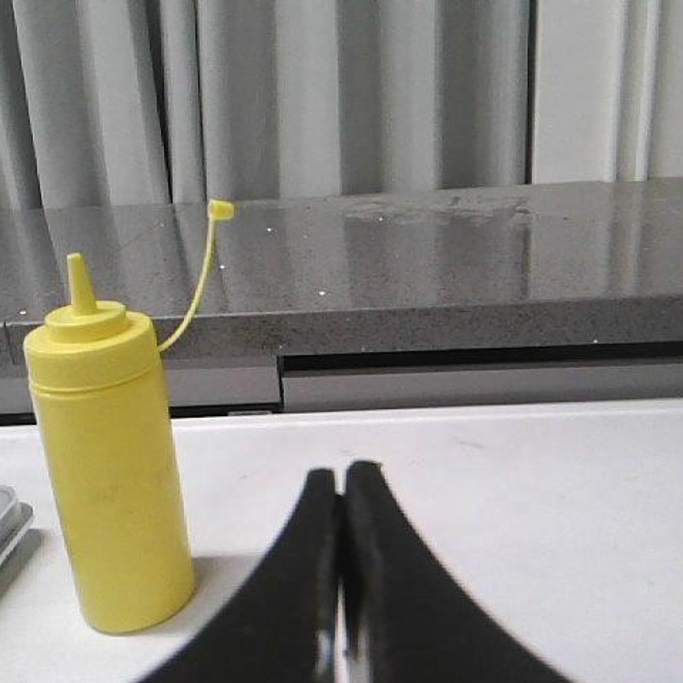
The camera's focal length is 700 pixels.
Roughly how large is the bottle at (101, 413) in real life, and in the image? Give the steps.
Real span ≈ 20.1 cm
Edge pixels: (75, 253), (138, 629)
Span in pixels = √((138 - 75)² + (629 - 253)²) = 381 px
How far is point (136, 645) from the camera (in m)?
0.369
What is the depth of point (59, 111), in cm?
114.0
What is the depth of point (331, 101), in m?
1.120
